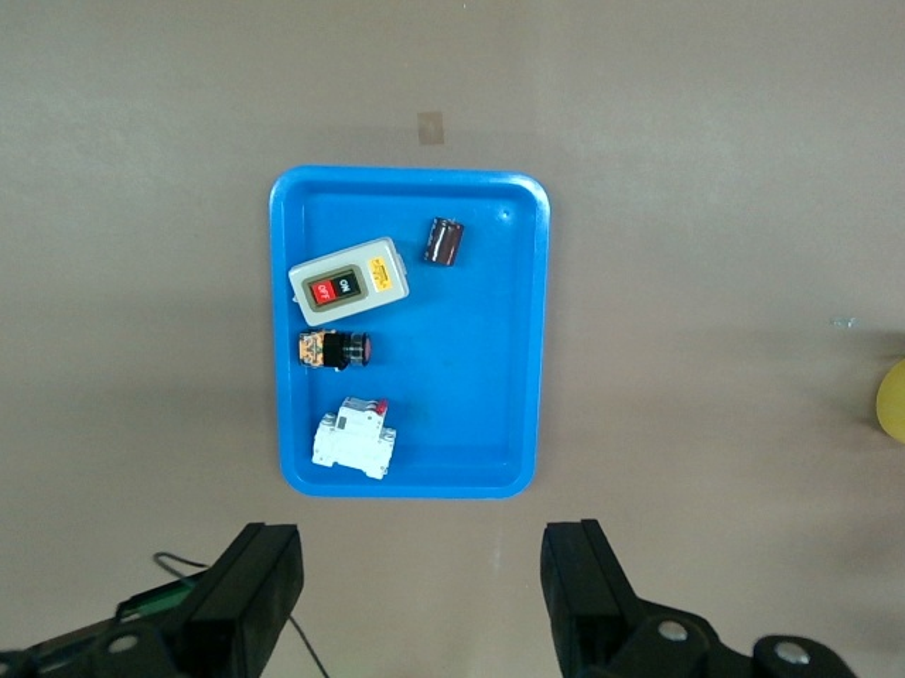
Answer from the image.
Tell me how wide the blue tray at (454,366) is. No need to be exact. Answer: 261 millimeters
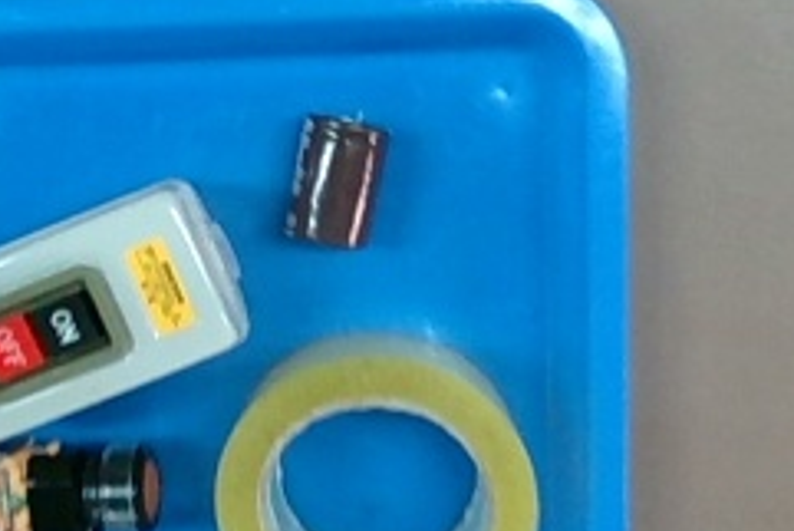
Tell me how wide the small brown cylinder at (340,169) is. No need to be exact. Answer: 29 millimeters
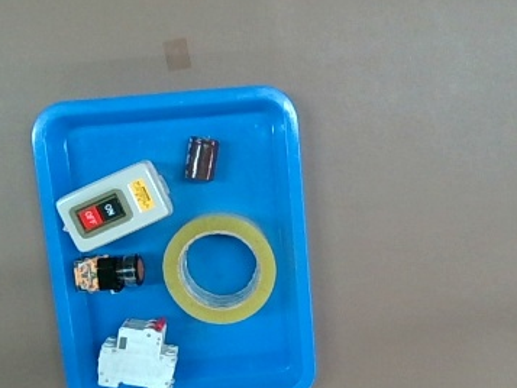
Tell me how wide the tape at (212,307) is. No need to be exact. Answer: 110 millimeters
